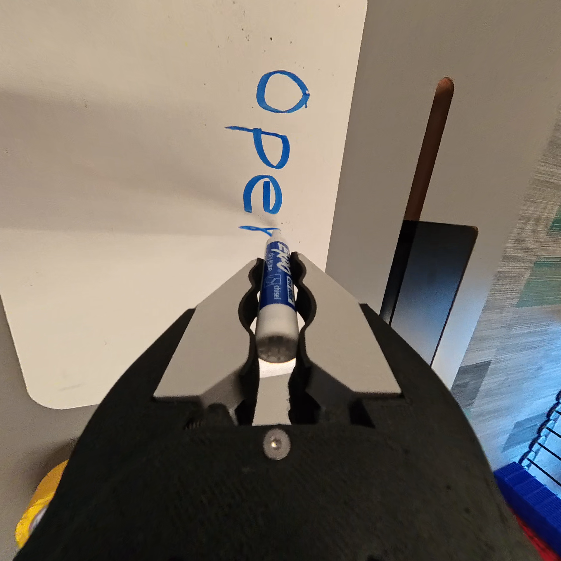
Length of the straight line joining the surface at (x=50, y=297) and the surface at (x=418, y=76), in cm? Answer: Approx. 32.3 cm.
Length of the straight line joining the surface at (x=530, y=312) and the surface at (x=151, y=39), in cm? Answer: Approx. 267.5 cm.
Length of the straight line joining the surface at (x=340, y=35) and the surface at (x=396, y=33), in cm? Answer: Approx. 4.9 cm.
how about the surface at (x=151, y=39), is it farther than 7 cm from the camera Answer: Yes.
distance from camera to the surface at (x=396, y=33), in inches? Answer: Approx. 6.9 in.
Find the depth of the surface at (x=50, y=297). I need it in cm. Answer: Approx. 15.9 cm.
